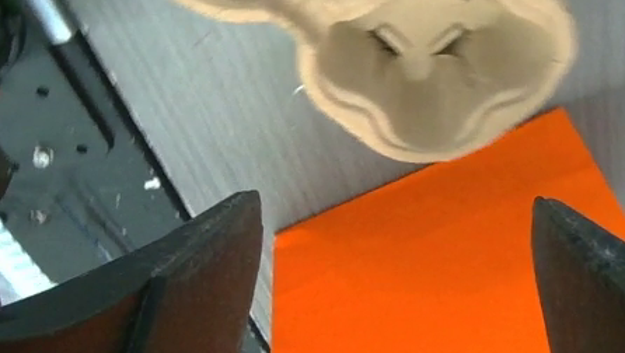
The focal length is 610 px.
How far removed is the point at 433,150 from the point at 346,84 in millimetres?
55

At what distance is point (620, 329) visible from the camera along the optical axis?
8.1 cm

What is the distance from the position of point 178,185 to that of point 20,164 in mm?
86

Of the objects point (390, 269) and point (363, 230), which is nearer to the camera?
point (390, 269)

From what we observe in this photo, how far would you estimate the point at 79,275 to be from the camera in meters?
0.435

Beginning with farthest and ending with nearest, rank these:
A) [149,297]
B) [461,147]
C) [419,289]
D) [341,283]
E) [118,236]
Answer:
[118,236] > [341,283] > [419,289] > [461,147] > [149,297]

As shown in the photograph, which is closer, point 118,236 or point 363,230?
point 363,230

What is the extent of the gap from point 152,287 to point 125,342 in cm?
1.4

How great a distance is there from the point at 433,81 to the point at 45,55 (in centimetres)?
19.8

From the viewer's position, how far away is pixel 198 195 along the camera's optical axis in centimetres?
40.1

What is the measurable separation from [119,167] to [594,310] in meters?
0.331

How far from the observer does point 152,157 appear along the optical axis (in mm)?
383

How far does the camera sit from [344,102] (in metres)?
0.265

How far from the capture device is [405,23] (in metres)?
0.285

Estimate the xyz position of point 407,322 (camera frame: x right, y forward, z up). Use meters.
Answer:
(0.051, 0.324, -0.078)

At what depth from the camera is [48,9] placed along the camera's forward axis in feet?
1.037

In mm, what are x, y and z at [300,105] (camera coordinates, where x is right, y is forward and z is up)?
(-6, 358, 42)

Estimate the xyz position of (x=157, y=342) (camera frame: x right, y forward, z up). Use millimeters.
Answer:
(-21, 89, -23)

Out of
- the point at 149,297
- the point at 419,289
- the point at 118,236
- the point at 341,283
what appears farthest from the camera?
the point at 118,236

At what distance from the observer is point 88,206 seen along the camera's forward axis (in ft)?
1.313

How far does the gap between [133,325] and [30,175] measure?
0.325m

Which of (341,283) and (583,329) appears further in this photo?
(341,283)

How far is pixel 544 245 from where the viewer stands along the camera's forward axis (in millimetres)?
125
